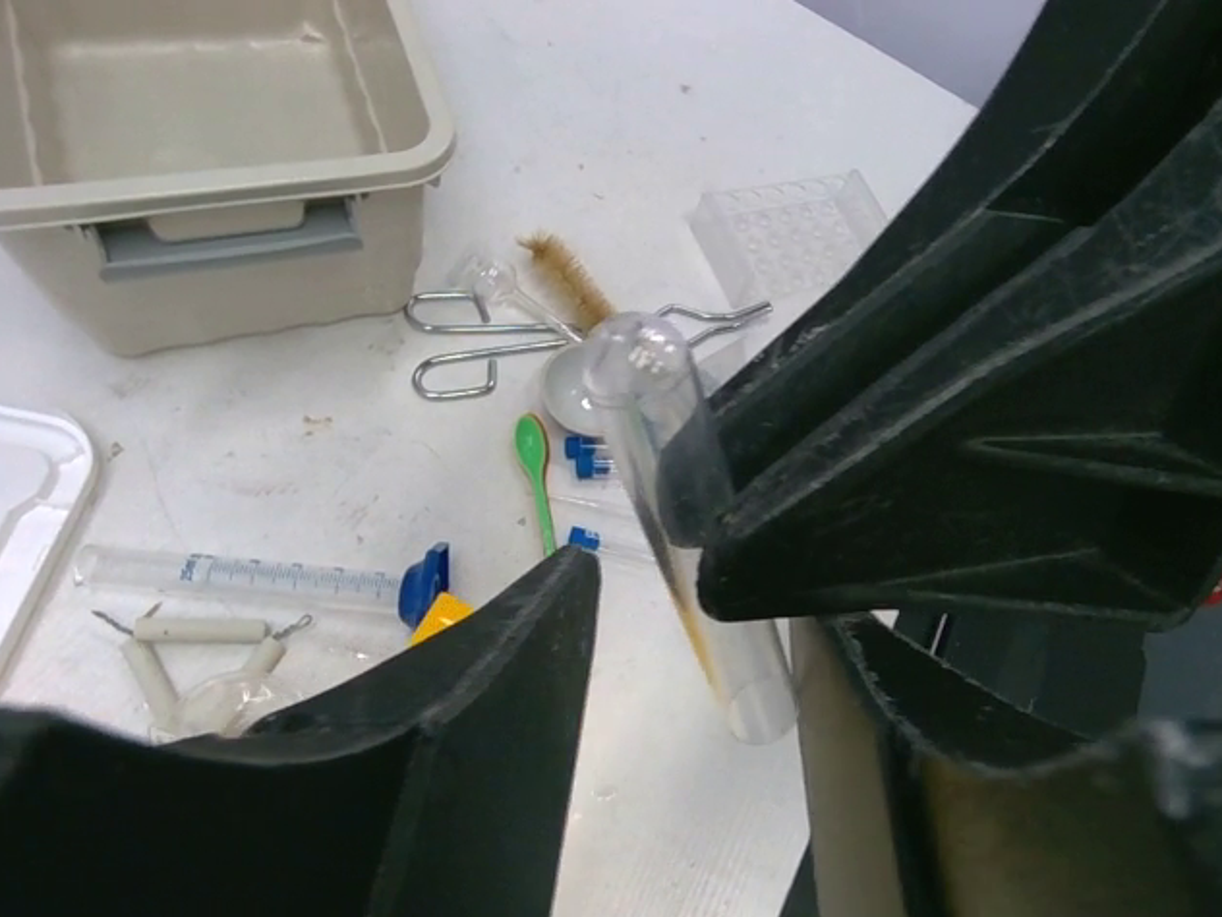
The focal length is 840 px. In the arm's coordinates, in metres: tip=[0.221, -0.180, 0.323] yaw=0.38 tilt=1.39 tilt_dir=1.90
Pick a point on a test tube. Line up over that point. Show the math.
Test tube: at (639, 358)
Where the gripper would land: (687, 569)
Gap right in the picture ≈ -0.021 m
Gap up in the picture ≈ -0.004 m
Picture right, in the arm's axes = (cos(yaw), sin(yaw)) = (cos(0.38), sin(0.38)) = (0.929, 0.371)
Picture up, in the arm's axes = (-sin(yaw), cos(yaw)) = (-0.371, 0.929)
Move = gap right × picture right + gap up × picture up = -0.021 × (0.929, 0.371) + (-0.004) × (-0.371, 0.929) = (-0.018, -0.012) m
Goal = tip + move = (0.221, -0.180) + (-0.018, -0.012) = (0.203, -0.192) m
Distance to move = √((-0.018)² + (-0.012)²) = 0.022 m
Lined up to begin with (within 0.02 m)? 0.022 ≥ 0.02, so no
